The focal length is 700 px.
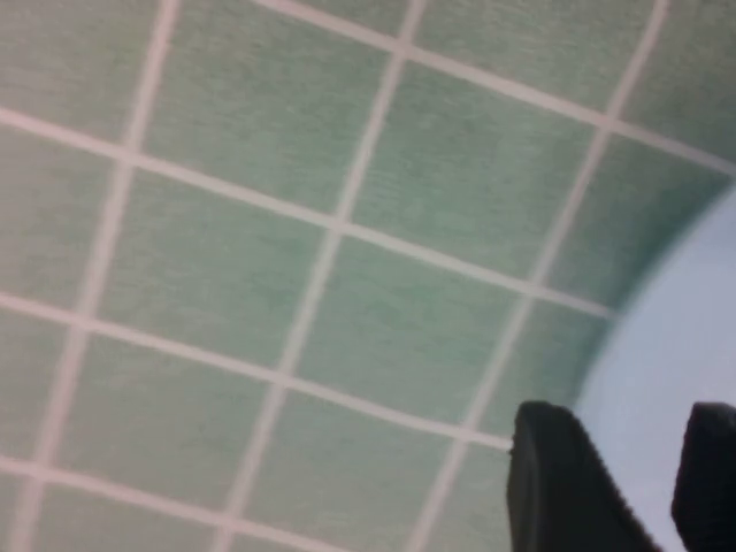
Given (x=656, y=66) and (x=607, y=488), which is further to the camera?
(x=656, y=66)

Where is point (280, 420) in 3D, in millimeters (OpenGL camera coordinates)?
(-26, -40, -202)

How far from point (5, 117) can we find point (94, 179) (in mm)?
27

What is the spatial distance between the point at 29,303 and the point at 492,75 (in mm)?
136

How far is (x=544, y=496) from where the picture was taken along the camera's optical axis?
0.271ft

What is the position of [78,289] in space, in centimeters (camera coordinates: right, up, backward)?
(-7.9, -0.2, -19.0)

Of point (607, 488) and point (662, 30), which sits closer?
point (607, 488)

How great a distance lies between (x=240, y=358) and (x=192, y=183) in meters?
0.05

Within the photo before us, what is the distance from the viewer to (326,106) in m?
0.18

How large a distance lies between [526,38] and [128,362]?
0.14 m

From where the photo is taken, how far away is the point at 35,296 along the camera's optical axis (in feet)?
0.63

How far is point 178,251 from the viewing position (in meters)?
0.19

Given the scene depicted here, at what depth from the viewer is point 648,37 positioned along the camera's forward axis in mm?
169

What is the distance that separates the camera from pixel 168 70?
17.7cm

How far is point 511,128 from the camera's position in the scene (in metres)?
0.18

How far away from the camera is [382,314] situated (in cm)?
19.2

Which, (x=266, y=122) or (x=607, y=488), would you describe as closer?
(x=607, y=488)

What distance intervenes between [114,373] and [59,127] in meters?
0.07

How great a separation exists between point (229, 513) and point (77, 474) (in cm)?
4.5

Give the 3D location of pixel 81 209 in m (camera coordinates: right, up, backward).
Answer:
(-0.076, 0.019, -0.185)

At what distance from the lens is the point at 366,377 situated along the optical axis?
7.81 inches
